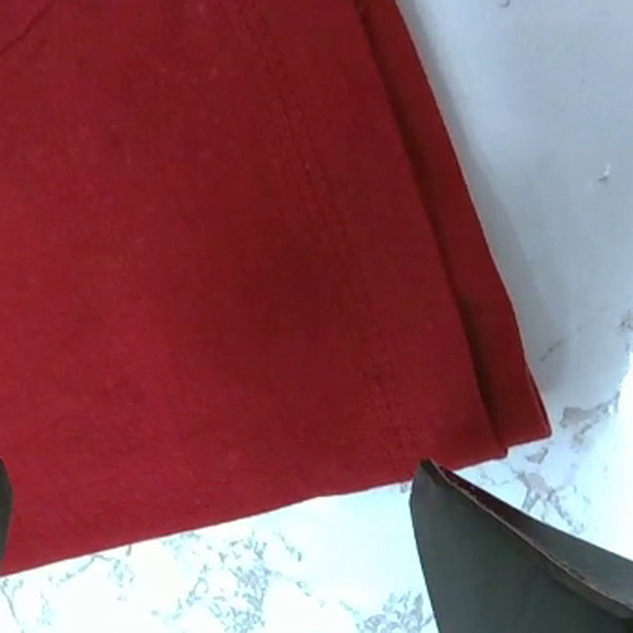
By how much should the gripper move forward to bring its tips level with the red cloth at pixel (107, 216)?
approx. 0.071 m
Compared with the jaws, is the red cloth on the left or the right?
left
